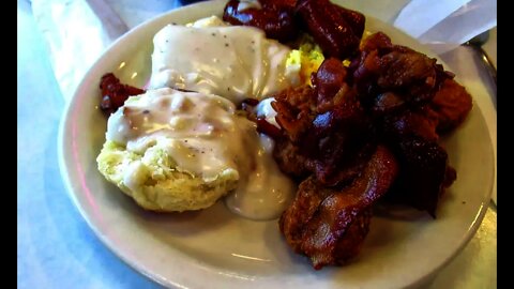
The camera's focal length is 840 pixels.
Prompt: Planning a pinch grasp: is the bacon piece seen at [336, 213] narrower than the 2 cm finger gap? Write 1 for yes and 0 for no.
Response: 0

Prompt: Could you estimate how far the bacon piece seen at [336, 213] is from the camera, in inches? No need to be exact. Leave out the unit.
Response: 17

